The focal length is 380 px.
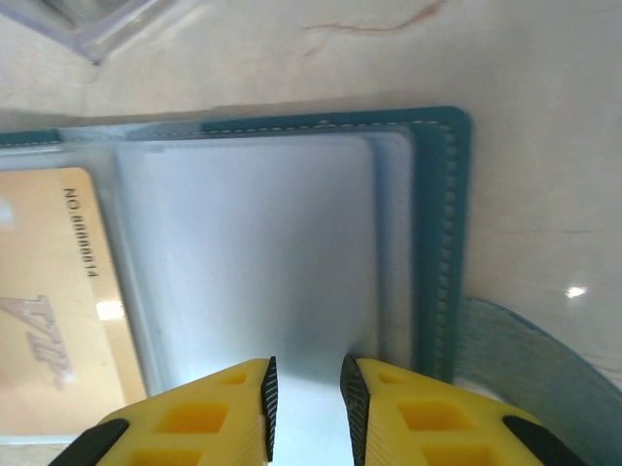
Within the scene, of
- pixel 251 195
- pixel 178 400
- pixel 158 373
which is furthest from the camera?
pixel 158 373

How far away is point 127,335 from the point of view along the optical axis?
0.11 m

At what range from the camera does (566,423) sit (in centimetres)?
8.6

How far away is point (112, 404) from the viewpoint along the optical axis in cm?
11.8

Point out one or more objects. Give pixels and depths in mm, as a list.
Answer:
- empty pocket (253,262): 95 mm

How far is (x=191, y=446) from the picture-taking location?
5.7 centimetres

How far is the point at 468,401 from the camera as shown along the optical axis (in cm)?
6.8

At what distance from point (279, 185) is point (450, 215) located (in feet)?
0.12

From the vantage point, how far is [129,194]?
100mm

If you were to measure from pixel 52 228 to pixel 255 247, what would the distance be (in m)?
0.06

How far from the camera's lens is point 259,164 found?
0.09 m

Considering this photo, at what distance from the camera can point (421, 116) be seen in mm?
75

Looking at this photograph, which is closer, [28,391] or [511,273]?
[511,273]

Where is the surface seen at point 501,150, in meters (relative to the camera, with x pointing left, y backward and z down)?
(-0.038, -0.073, -0.016)

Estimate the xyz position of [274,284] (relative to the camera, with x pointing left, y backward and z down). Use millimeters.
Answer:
(8, -96, 13)

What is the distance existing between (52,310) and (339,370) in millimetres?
84

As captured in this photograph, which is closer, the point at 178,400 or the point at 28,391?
the point at 178,400

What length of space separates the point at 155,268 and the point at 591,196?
10.1 cm
